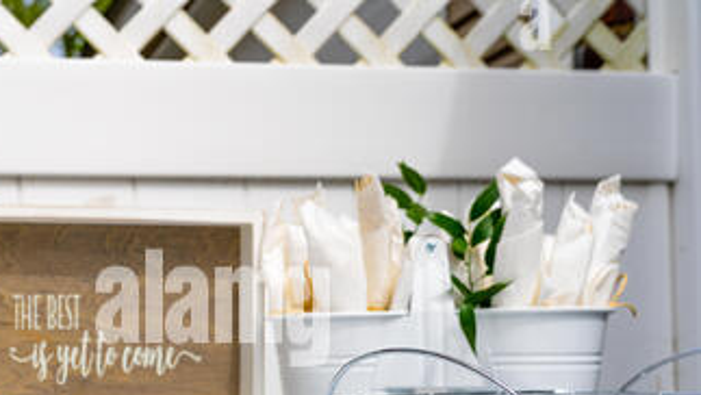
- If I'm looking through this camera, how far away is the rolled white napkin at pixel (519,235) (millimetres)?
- 1330 millimetres
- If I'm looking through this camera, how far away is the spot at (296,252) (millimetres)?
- 1375 millimetres
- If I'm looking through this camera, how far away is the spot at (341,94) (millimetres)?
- 1648 millimetres
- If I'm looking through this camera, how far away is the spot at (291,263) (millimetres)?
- 1378 millimetres
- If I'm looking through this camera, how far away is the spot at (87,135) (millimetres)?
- 1606 millimetres
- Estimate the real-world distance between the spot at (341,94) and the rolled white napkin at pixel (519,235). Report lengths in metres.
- 0.40 metres
